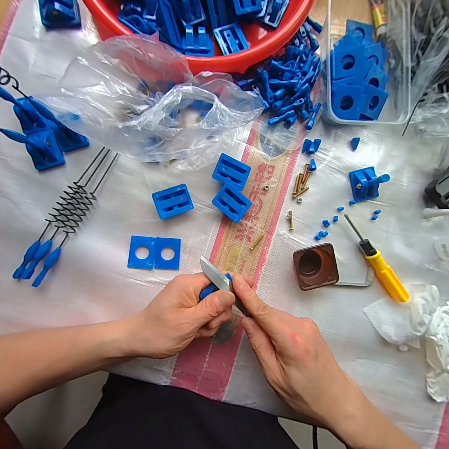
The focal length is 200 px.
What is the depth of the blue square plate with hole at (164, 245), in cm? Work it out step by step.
Edges: (167, 237), (168, 269)
True size parallel to the image plane ~ 4.2 cm
Size in pixels = sqrt((168 - 167)**2 + (269 - 237)**2) = 32 px
Depth = focal length * true size / size in pixels = 200 * 4.2 / 32 = 26.2 cm
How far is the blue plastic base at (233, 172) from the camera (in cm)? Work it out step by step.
Edges: (216, 165), (247, 178)
True size parallel to the image plane ~ 4.5 cm
Size in pixels = sqrt((247 - 216)**2 + (178 - 165)**2) = 34 px
Depth = focal length * true size / size in pixels = 200 * 4.5 / 34 = 26.5 cm
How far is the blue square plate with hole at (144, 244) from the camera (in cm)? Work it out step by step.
Edges: (140, 236), (140, 269)
True size parallel to the image plane ~ 4.3 cm
Size in pixels = 269 - 236 = 33 px
Depth = focal length * true size / size in pixels = 200 * 4.3 / 33 = 26.1 cm
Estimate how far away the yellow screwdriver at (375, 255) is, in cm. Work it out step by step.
Edges: (344, 214), (405, 302)
True size parallel to the image plane ~ 14.9 cm
Size in pixels = sqrt((405 - 344)**2 + (302 - 214)**2) = 107 px
Depth = focal length * true size / size in pixels = 200 * 14.9 / 107 = 27.9 cm
